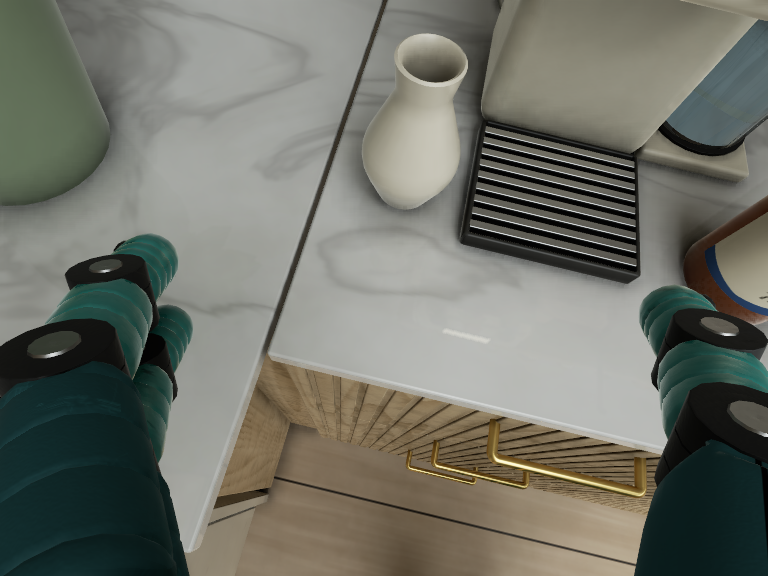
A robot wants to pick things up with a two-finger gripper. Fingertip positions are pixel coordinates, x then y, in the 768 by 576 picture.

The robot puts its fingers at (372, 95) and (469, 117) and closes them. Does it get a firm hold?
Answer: Yes

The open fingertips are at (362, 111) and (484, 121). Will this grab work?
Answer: Yes

